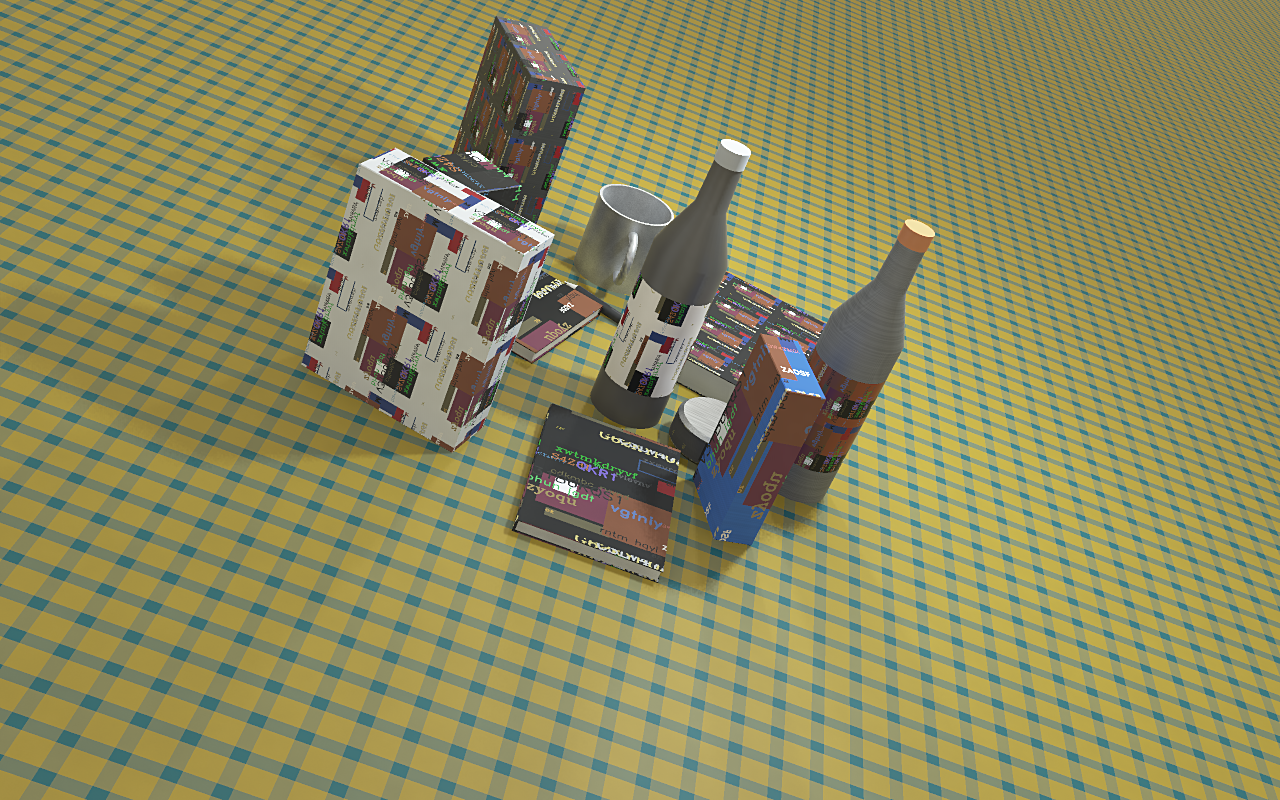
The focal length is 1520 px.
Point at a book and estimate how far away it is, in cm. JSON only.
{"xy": [600, 493], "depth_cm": 138.7}
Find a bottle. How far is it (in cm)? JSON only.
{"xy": [856, 364], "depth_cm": 143.3}
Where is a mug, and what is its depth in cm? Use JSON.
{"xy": [620, 236], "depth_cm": 170.8}
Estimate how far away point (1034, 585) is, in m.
1.548
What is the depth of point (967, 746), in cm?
129.8
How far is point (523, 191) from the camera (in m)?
1.705
